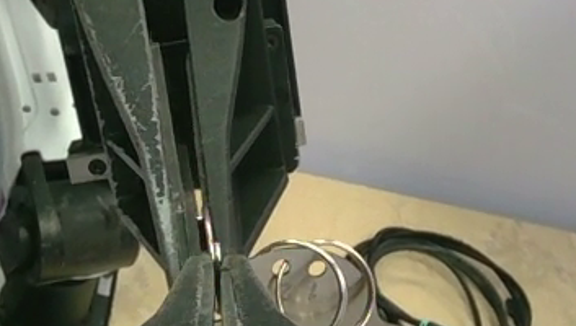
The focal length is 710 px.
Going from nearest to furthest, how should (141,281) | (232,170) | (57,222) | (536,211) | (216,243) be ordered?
1. (216,243)
2. (232,170)
3. (57,222)
4. (141,281)
5. (536,211)

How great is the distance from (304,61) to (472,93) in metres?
0.188

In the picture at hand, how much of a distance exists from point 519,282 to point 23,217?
0.525 meters

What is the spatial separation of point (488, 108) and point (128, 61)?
0.661 meters

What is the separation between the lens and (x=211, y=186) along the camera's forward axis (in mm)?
171

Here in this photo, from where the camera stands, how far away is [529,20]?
2.400ft

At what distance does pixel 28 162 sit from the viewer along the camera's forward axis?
0.432 m

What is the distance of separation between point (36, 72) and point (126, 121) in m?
0.321

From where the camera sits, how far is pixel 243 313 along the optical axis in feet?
0.331

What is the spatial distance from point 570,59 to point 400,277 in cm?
29.5

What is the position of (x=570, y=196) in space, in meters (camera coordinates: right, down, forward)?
(0.332, 0.038, 0.872)

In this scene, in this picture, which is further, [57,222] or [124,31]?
[57,222]

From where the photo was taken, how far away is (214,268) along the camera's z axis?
4.94 inches

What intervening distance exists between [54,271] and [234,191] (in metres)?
0.257

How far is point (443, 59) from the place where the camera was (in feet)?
2.461

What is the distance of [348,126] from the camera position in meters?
0.790

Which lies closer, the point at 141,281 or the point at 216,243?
the point at 216,243

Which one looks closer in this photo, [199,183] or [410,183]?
[199,183]

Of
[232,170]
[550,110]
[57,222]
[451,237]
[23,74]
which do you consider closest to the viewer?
[232,170]

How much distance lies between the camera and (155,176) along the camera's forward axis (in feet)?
0.561

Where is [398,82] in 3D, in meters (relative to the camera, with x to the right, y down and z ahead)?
(0.116, -0.086, 0.762)

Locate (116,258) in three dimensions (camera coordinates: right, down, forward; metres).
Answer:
(-0.109, 0.060, 0.446)

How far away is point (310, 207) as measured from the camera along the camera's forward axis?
74.5 centimetres
